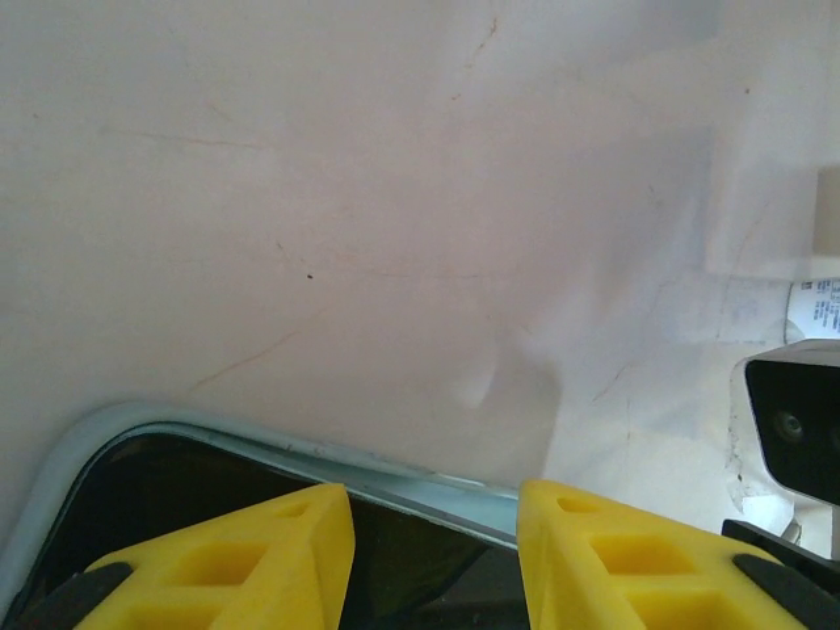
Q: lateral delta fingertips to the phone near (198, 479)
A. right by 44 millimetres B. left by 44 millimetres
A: B.
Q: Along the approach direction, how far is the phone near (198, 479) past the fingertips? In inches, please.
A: 0.2 inches
